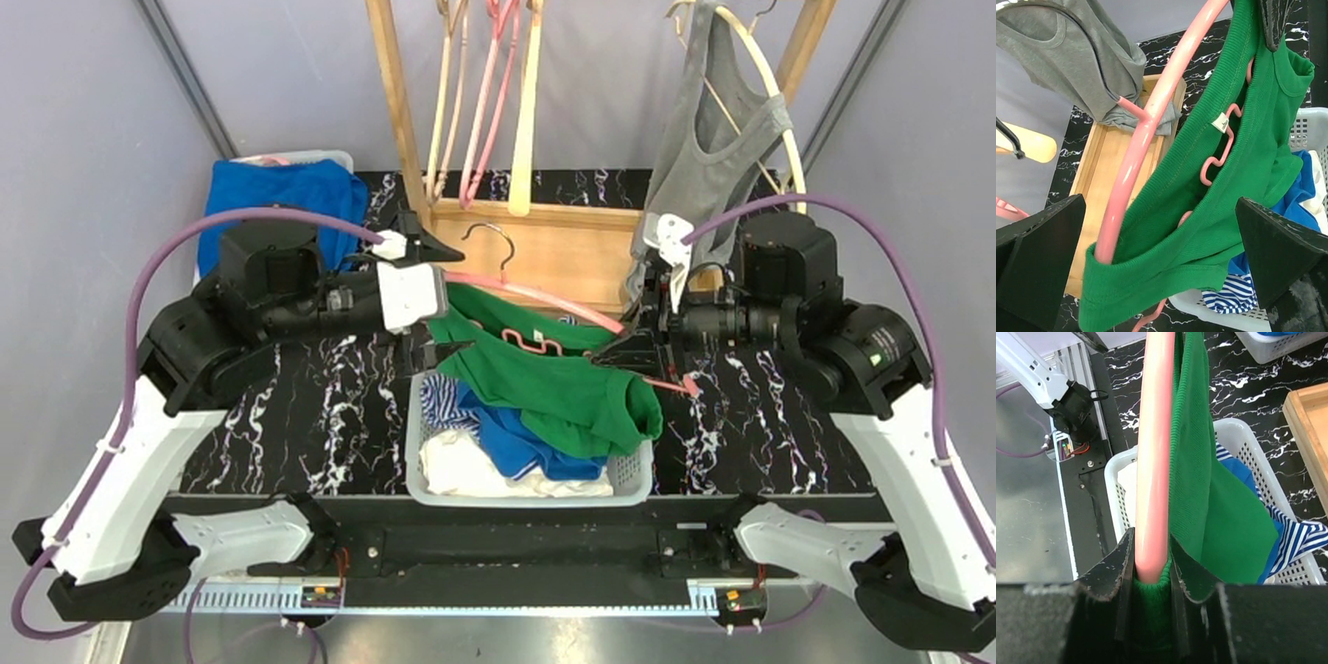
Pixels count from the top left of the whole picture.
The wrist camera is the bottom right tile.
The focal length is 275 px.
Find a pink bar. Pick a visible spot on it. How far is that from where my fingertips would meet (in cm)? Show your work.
Where the fingertips would meet: at (1151, 535), depth ~ 14.9 cm
Pink bar: at (1153, 454), depth ~ 9.8 cm
Ahead = object depth - fingertip depth = 9.8 - 14.9 = -5.1 cm
Right of the fingertips ~ 0.1 cm
Down from the fingertips ~ -3.5 cm
Distance = sqrt(ahead**2 + right**2 + down**2) = sqrt((-5.1)**2 + 0.1**2 + (-3.5)**2) = 6.2 cm
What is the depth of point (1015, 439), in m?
0.68
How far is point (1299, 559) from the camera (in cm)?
39.4
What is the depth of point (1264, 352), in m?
0.59
